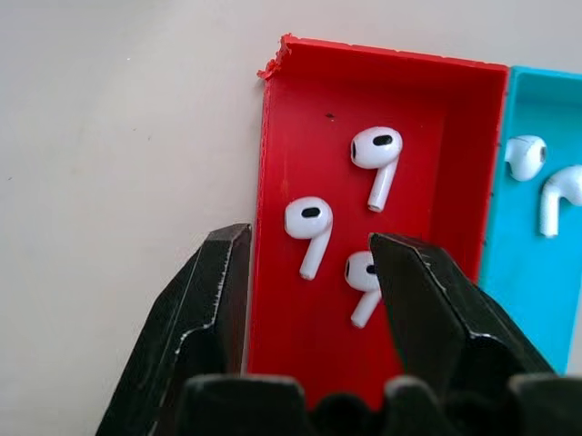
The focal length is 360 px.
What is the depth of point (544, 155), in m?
0.141
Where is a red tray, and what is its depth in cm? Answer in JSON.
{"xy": [330, 91], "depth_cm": 13.4}
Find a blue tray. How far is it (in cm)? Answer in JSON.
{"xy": [530, 272], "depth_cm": 15.5}
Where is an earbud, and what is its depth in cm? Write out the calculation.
Location: (376, 145)
Endpoints: (353, 161), (395, 173)
Span in pixels = sqrt((395 - 353)**2 + (173 - 161)**2) = 44 px
True span ~ 1.7 cm
Depth = focal length * true span / span in pixels = 360 * 1.7 / 44 = 13.9 cm
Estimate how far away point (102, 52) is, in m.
0.120
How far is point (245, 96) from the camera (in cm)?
13.0
